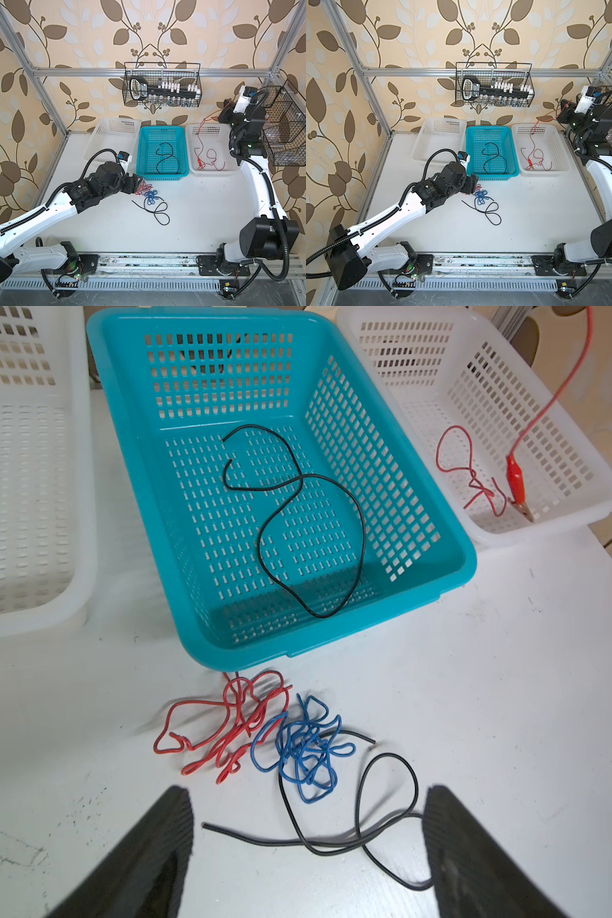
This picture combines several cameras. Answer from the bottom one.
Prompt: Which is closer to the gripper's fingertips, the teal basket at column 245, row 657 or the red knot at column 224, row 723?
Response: the teal basket

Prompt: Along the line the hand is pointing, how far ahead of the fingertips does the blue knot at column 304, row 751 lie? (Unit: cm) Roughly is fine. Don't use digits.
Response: sixteen centimetres

